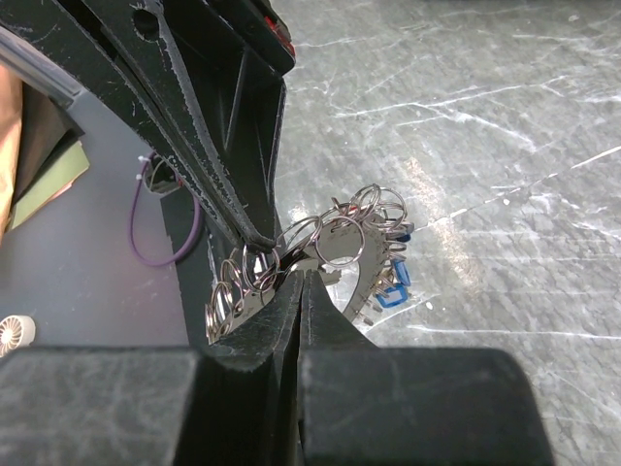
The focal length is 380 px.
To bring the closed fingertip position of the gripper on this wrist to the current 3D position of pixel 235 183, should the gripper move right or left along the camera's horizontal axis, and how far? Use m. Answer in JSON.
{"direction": "left", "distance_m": 0.023}

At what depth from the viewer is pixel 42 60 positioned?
65.5 centimetres

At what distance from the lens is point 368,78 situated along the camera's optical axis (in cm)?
53.0

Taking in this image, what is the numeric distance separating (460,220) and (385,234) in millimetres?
267

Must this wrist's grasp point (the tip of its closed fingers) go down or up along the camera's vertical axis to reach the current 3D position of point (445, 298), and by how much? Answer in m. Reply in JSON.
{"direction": "down", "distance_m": 0.053}

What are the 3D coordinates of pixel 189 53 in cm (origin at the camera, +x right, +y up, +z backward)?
(-4.9, 6.7, -14.4)

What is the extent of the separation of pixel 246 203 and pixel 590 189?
406 millimetres

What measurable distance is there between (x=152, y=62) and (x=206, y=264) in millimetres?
408

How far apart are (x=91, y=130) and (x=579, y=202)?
0.746 metres

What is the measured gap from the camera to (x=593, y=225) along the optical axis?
38.3cm

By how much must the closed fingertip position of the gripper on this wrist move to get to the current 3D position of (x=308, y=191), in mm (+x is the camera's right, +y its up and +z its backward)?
(-7, 70, -350)

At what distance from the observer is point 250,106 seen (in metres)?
0.162

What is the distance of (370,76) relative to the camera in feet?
1.740

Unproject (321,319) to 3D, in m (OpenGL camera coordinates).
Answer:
(0.001, -0.022, -0.093)

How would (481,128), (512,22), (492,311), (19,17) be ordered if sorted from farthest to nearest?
(512,22)
(481,128)
(492,311)
(19,17)

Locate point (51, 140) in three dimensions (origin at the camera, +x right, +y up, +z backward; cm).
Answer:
(-47.3, 16.2, -67.2)

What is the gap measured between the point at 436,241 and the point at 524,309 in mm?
111

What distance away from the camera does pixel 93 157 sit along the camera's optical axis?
0.647 m

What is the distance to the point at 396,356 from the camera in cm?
3.3

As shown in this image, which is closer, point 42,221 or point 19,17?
point 19,17

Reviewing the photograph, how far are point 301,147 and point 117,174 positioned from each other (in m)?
0.315

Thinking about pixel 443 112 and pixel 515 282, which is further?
pixel 443 112

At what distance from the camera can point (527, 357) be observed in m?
0.363

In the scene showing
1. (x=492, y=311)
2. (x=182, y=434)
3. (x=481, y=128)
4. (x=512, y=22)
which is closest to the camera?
(x=182, y=434)

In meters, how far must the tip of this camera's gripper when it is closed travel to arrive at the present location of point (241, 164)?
0.049

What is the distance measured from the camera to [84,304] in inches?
21.58

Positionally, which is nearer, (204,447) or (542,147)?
(204,447)
